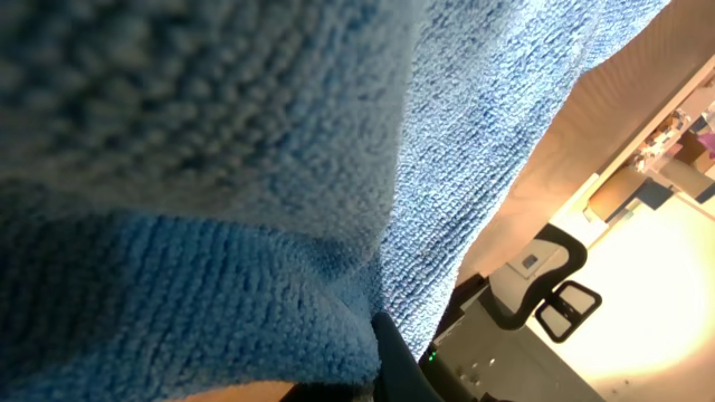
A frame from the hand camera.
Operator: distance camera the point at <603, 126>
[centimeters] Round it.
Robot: 39
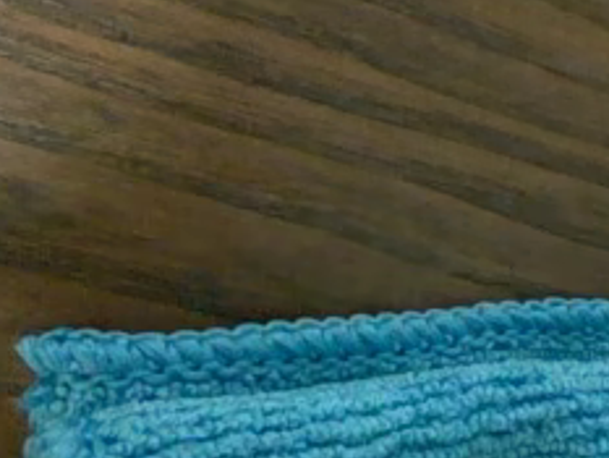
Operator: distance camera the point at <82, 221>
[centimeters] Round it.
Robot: 9
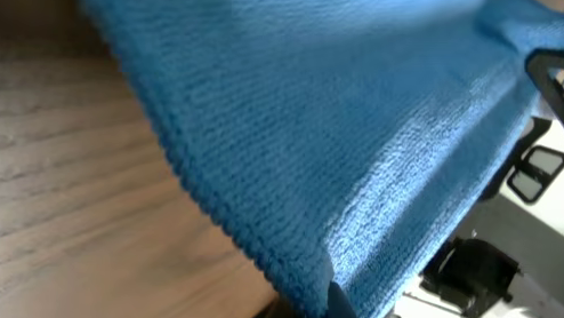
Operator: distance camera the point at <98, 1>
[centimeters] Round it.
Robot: 7
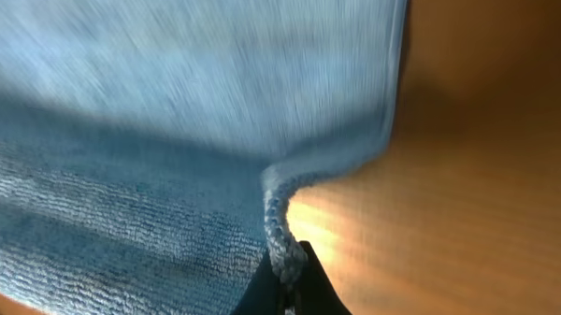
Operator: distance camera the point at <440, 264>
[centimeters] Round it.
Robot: 12
